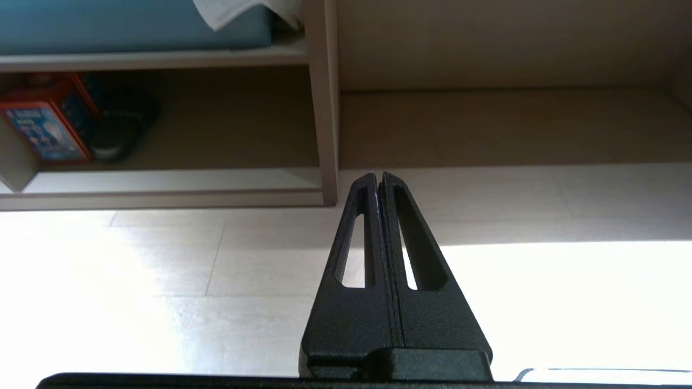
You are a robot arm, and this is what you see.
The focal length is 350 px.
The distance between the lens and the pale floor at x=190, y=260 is 0.849 meters.
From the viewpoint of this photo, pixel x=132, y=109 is 1.006 meters away.
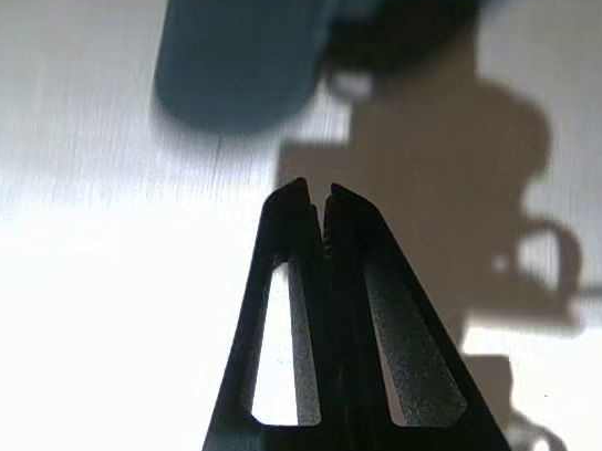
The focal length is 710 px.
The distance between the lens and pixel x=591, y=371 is 0.369 meters.
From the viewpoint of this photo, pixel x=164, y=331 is 0.382 meters away.
